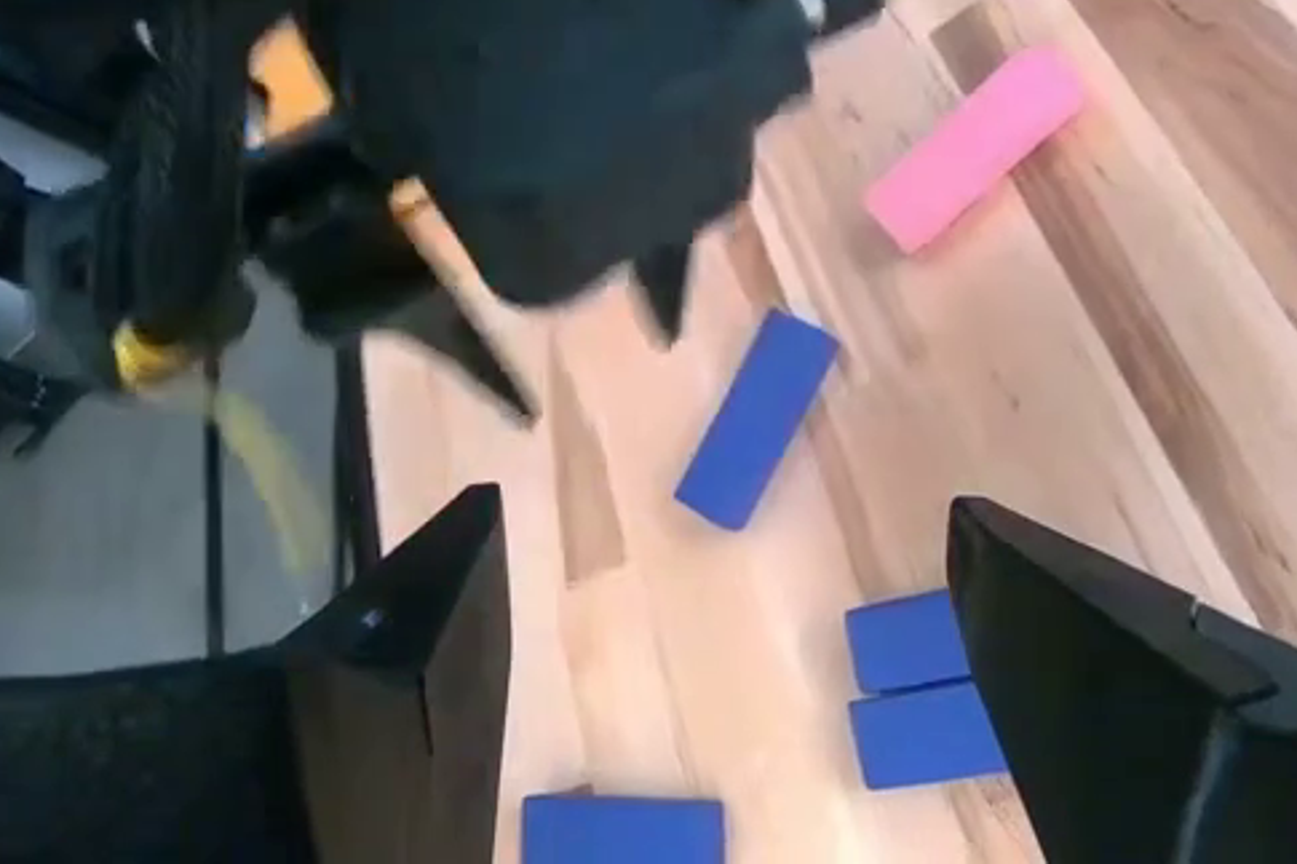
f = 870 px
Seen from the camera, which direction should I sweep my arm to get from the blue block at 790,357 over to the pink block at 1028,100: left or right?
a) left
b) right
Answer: b
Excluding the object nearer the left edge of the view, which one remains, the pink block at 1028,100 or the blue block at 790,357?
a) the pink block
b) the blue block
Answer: a
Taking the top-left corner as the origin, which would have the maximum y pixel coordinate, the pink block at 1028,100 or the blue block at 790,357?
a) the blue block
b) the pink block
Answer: a
